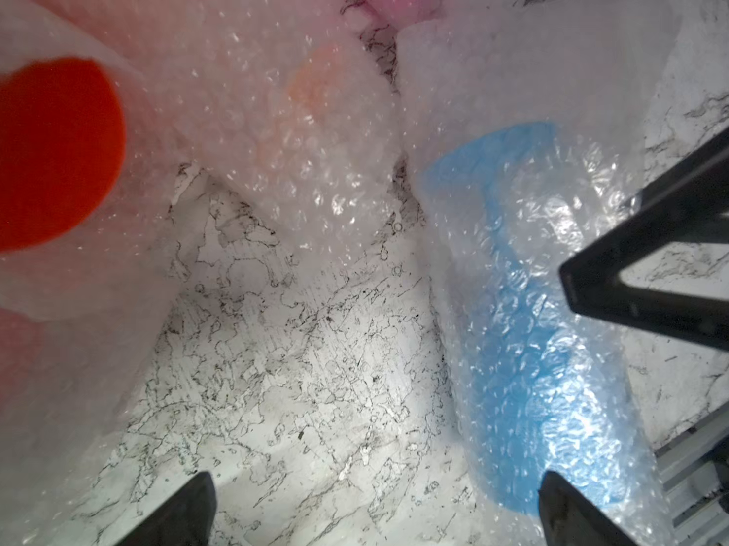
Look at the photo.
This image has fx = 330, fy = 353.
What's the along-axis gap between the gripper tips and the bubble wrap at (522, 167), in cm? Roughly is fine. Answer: Around 9 cm to go.
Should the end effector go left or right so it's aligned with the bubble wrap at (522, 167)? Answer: Going by the photo, right.
